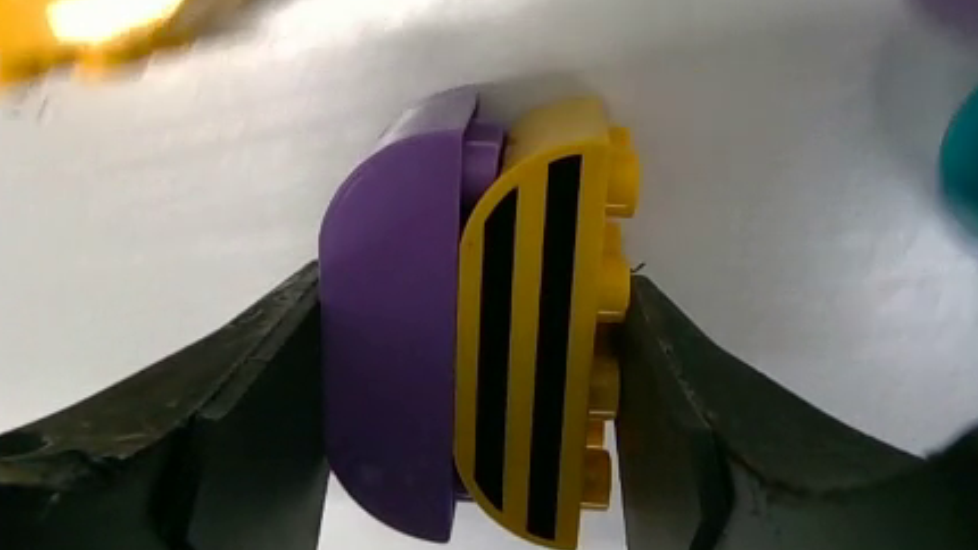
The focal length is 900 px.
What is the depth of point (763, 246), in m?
0.152
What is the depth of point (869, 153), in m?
0.147
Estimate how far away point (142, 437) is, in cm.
7.7
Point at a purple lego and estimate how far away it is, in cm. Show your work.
Pixel: (392, 221)
Edge pixels: (321, 297), (456, 315)
Apparent size = sqrt((456 - 321)**2 + (315 - 297)**2) = 136 px
True size ~ 1.9 cm
Depth = focal length * true size / apparent size = 900 * 1.9 / 136 = 12.6 cm
